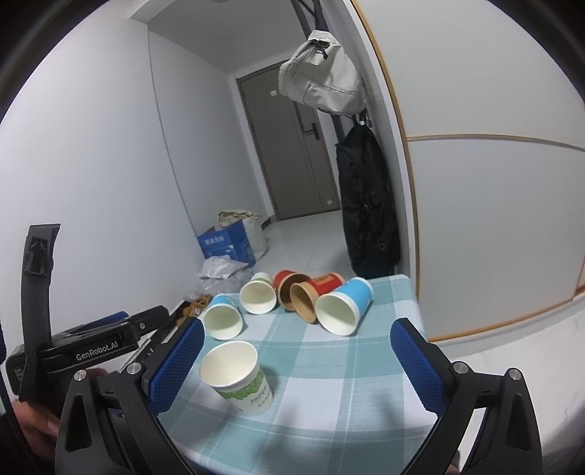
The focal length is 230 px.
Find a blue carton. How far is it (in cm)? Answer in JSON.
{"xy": [230, 241], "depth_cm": 151.7}
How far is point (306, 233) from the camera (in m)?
2.169
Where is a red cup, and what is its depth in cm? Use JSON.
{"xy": [315, 284], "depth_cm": 36.8}
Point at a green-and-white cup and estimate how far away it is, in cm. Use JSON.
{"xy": [230, 368], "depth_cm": 24.5}
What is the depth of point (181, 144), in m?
1.441
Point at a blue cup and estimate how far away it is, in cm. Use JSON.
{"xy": [340, 309], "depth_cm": 32.4}
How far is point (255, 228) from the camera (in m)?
1.789
